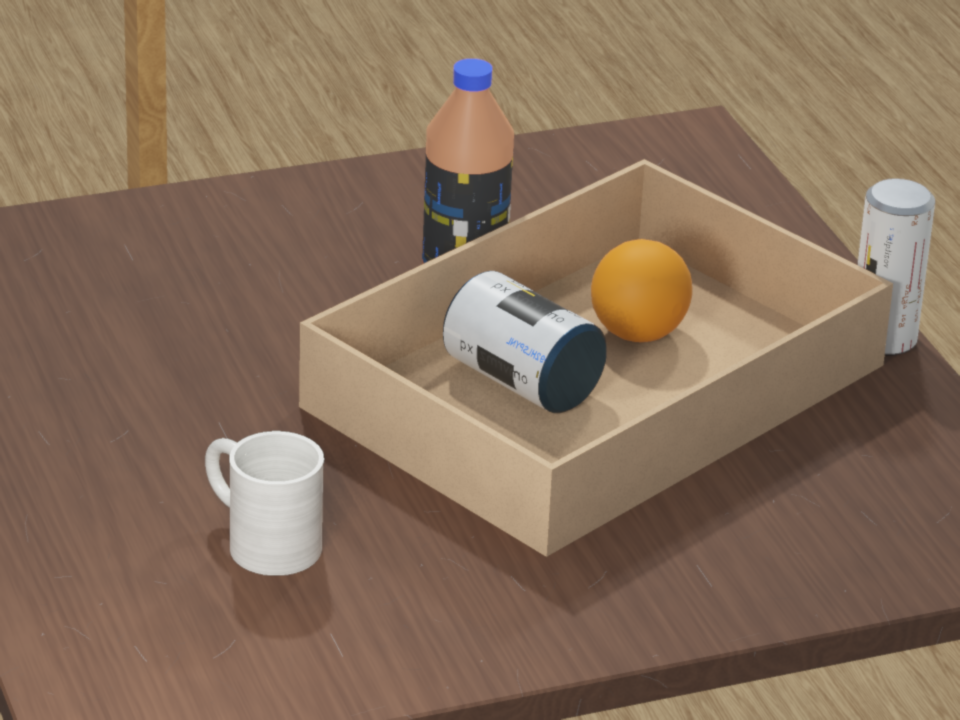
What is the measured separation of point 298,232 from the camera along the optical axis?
2.738m

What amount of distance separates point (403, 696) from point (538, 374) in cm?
34.4

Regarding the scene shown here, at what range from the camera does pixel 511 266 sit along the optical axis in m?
2.631

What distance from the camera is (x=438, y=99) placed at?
15.842ft

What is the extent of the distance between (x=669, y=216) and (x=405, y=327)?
0.271 metres

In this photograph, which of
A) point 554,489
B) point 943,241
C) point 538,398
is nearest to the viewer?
point 554,489

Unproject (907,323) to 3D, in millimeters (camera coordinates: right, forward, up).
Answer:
(333, 2595, 28)

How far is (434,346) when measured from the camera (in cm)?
259.2

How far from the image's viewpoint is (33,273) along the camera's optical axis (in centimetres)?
266.7

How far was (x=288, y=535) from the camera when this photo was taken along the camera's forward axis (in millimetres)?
2319

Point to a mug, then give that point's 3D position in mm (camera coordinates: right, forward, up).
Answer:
(271, 500), at (-144, 2302, -97)

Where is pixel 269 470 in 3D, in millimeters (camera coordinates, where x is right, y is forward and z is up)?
(-149, 2362, -78)

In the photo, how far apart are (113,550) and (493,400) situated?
1.112 feet

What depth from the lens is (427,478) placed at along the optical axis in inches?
95.87

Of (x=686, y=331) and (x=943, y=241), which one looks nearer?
(x=686, y=331)

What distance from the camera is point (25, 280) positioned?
2657mm

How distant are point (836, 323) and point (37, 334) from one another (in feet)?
2.029

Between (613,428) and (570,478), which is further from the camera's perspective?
(613,428)
